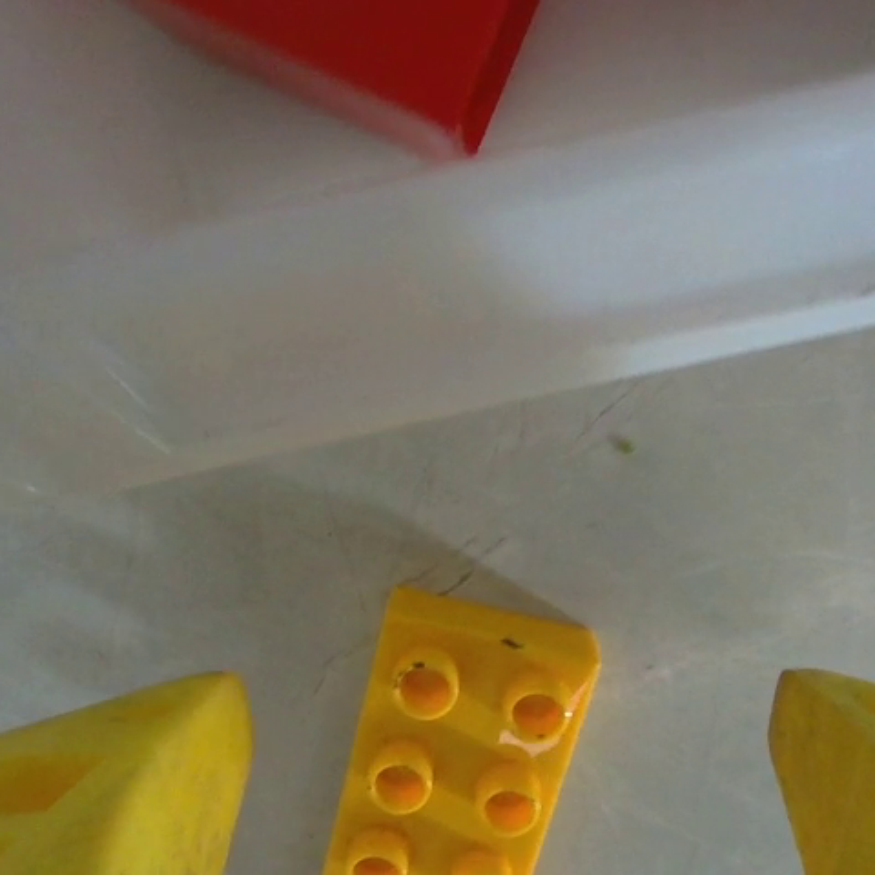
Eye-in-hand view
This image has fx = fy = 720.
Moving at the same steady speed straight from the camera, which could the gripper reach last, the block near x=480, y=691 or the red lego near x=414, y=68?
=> the block
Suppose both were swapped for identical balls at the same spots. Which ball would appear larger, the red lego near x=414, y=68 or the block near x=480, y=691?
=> the red lego
